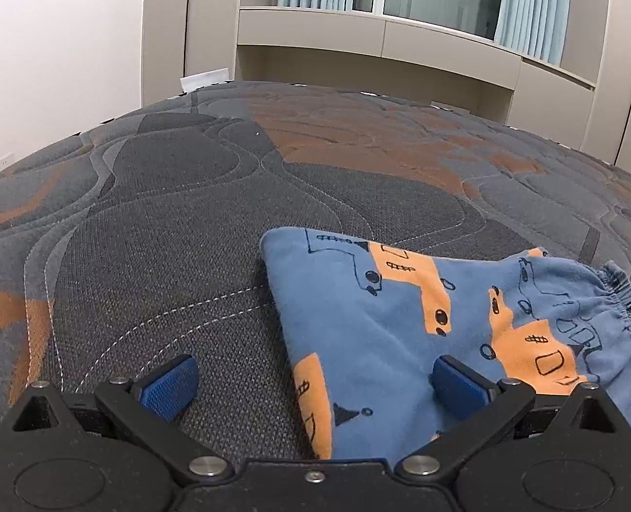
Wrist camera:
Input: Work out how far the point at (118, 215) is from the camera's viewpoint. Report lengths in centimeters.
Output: The point at (118, 215) sits about 27.5 cm away.
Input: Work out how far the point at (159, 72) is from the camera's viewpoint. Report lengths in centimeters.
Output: The point at (159, 72) sits about 169.5 cm away.
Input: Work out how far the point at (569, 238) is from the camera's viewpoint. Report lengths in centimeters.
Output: The point at (569, 238) sits about 34.5 cm away.
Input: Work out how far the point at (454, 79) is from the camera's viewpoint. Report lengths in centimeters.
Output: The point at (454, 79) sits about 173.7 cm away.
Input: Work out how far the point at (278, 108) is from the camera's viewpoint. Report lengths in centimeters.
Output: The point at (278, 108) sits about 71.6 cm away.
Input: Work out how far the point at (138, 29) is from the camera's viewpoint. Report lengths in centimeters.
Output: The point at (138, 29) sits about 148.2 cm away.
